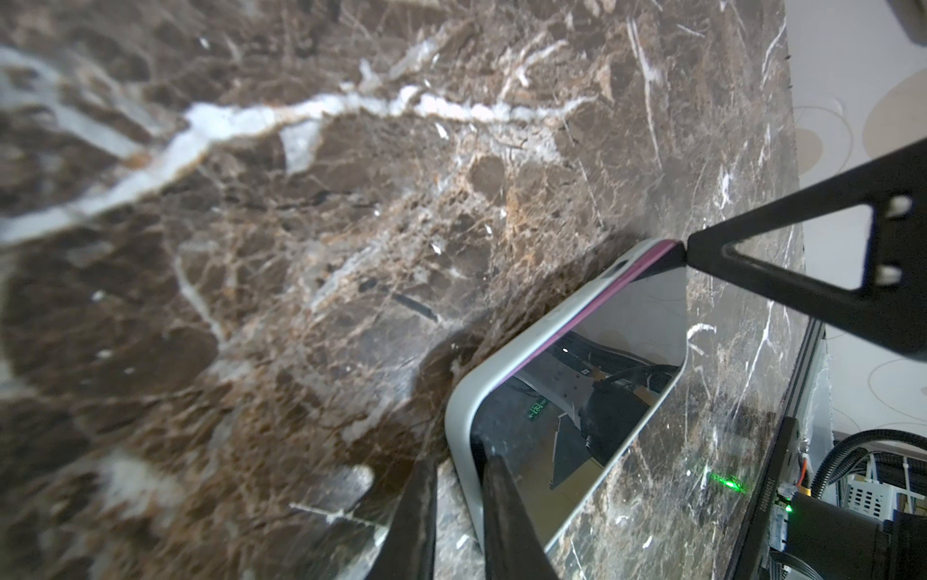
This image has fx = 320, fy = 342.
Gripper needs to go left or right to reach the pink-edged phone near (591, 382)?
A. left B. right
Answer:
B
Is the gripper going to be short of the pink-edged phone near (591, 382) even after moving 3 inches in the direction it points?
A. No B. Yes
Answer:
A
For the tool to point directly at the white phone case near (459, 416), does it move up or down in the camera picture?
A. up B. down
Answer:
A
